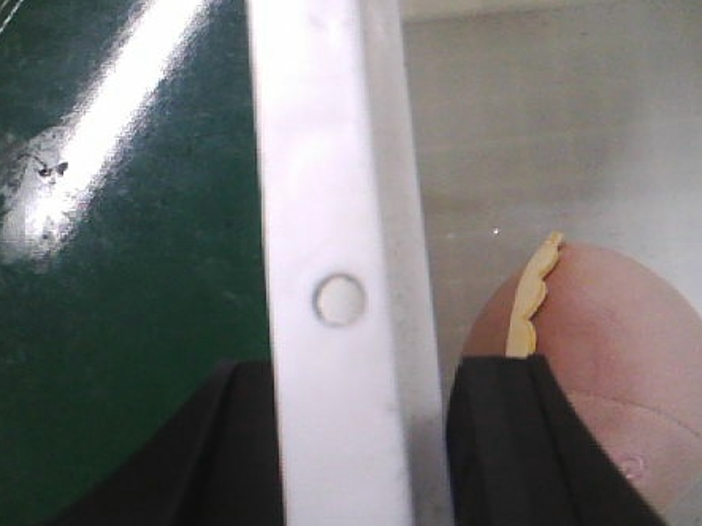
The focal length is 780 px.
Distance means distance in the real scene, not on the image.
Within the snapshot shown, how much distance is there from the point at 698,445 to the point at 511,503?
165mm

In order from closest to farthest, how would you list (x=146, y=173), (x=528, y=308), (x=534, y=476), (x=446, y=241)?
(x=534, y=476) < (x=528, y=308) < (x=446, y=241) < (x=146, y=173)

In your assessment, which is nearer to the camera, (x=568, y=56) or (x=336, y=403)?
(x=336, y=403)

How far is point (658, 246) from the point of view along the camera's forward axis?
30.7 centimetres

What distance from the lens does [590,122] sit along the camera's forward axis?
1.029ft

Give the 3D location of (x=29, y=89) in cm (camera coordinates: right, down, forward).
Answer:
(-15.4, -8.3, 37.8)

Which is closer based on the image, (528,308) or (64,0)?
(528,308)

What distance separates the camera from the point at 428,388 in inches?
4.04

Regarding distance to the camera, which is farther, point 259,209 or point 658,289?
point 259,209

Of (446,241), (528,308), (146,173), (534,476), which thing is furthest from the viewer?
(146,173)

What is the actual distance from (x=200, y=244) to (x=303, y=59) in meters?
0.27

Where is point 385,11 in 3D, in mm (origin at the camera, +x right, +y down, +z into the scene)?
(5, -40, 121)

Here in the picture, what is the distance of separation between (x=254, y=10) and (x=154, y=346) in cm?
27.3

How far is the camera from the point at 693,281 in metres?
0.30

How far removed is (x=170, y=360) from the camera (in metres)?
0.35

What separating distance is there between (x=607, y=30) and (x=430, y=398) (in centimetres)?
26.4

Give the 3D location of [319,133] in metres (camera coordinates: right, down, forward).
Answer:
(-0.004, -0.015, 0.093)

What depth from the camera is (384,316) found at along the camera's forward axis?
8.9 centimetres

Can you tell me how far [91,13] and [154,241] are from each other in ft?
0.39

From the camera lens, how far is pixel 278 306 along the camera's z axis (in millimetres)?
89

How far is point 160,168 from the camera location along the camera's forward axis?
361mm

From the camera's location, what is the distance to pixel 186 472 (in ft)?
0.28
